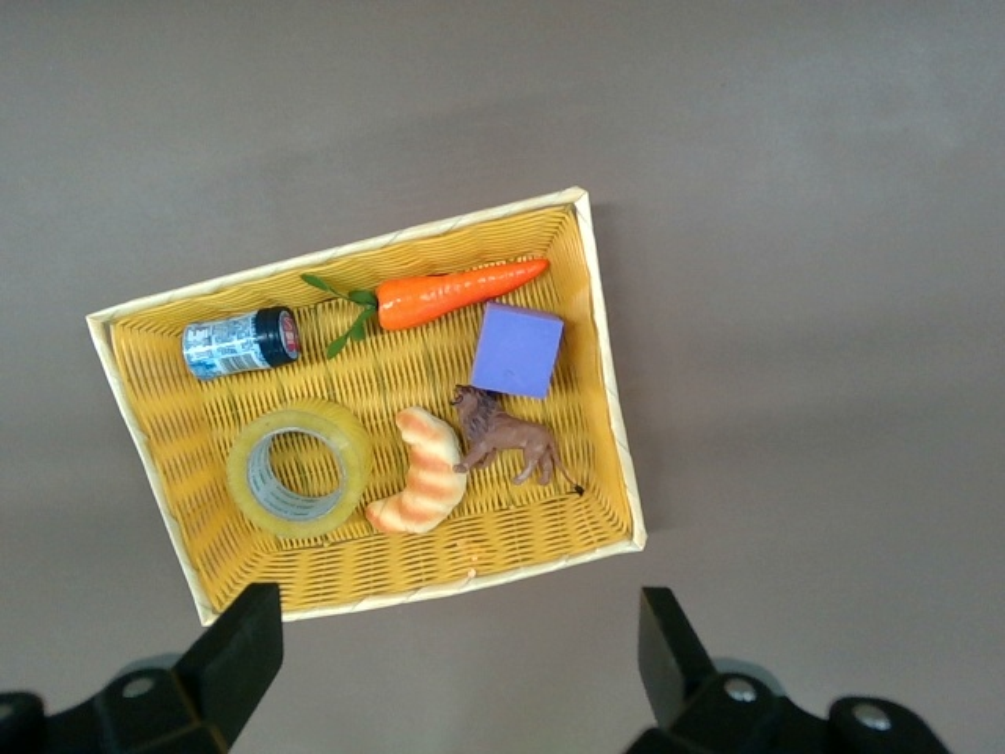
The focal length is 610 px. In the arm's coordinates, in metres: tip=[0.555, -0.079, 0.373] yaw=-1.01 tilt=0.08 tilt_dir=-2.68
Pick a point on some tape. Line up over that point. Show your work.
Tape: at (300, 465)
Going straight down, the gripper lands at: (491, 379)
Error right in the picture ≈ -0.176 m
Error up in the picture ≈ -0.090 m
Picture right, in the arm's axes = (cos(yaw), sin(yaw)) = (cos(-1.01), sin(-1.01)) = (0.532, -0.847)
Picture up, in the arm's axes = (-sin(yaw), cos(yaw)) = (0.847, 0.532)
Move = error right * picture right + error up * picture up = -0.176 * (0.532, -0.847) + (-0.090) * (0.847, 0.532) = (-0.170, 0.101) m
Target = tip + move = (0.555, -0.079) + (-0.170, 0.101) = (0.385, 0.022) m
Length of the move = sqrt((-0.170)^2 + 0.101^2) = 0.198 m
Lined up already (within 0.02 m)? 0.198 >= 0.02, so no
